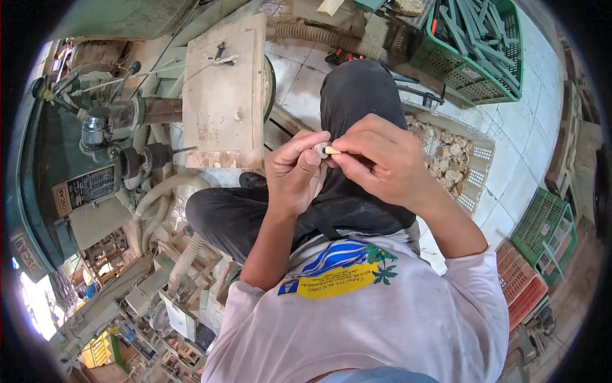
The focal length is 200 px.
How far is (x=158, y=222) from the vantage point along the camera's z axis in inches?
52.37

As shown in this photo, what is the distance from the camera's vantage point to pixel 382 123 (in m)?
0.176

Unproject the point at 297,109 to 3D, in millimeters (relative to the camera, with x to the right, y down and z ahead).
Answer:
(-52, -380, 816)

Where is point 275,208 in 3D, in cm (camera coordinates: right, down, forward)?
(-4.7, 1.9, 27.2)

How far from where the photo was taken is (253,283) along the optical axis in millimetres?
355

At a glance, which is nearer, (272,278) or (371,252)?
(371,252)

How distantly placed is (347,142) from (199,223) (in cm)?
45.8

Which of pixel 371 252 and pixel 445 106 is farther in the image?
pixel 445 106

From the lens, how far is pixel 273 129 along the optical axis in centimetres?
82.6

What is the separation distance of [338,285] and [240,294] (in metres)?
0.188

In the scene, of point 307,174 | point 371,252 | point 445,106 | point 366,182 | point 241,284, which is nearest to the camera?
point 366,182

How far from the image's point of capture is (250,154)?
39.8cm

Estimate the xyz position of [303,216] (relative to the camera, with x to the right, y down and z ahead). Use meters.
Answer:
(-0.012, 0.047, 0.421)

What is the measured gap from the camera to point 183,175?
1104 mm

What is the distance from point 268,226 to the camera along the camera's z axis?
0.973 ft

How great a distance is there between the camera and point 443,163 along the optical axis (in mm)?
709

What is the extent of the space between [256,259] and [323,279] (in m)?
0.123

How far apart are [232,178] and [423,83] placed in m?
1.075

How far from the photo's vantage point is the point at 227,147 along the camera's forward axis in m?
0.406

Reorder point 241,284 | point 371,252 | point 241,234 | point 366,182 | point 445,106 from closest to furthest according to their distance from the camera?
point 366,182, point 371,252, point 241,284, point 241,234, point 445,106

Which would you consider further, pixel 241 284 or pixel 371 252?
pixel 241 284

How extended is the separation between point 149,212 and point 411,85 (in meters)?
2.001

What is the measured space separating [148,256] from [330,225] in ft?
7.201
